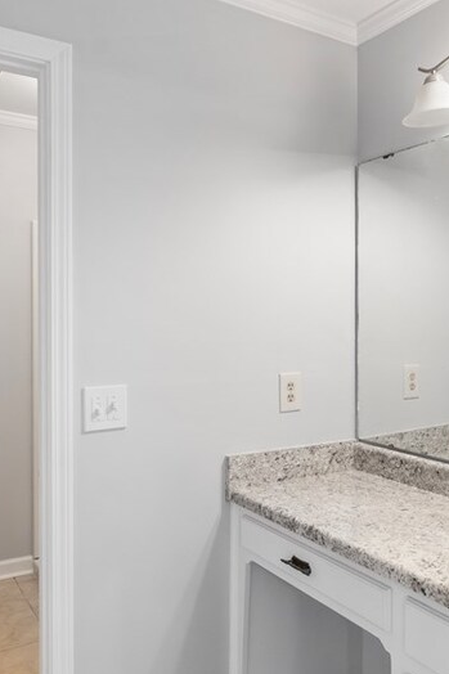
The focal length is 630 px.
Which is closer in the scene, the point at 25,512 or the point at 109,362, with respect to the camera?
the point at 109,362

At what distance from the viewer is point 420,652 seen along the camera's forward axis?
1.25 m

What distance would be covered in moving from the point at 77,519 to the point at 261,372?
0.71 meters

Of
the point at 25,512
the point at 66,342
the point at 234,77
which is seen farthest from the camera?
the point at 25,512

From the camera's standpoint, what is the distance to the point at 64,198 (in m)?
1.66

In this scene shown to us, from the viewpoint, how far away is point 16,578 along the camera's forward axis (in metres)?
3.17

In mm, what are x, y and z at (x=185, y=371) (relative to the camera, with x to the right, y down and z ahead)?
(-112, 104, 1853)

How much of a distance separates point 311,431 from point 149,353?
2.12ft

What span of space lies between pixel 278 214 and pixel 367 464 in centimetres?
89

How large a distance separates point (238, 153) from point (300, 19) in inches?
20.1

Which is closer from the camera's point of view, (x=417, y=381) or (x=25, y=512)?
(x=417, y=381)

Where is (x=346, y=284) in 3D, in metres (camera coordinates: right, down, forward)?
(0.42, -0.17, 2.17)

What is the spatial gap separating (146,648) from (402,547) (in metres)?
0.86

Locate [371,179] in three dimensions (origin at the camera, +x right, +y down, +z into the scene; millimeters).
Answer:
(495, -526, 2147)

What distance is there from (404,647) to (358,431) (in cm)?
95

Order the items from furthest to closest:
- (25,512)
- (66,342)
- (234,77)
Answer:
(25,512) → (234,77) → (66,342)

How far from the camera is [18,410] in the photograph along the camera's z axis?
3206mm

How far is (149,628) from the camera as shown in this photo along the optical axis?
70.9 inches

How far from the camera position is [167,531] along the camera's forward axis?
182 cm

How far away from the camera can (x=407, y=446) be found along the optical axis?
202cm

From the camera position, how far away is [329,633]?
6.95ft

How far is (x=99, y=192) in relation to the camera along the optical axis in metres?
1.72

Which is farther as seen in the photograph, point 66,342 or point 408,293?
point 408,293
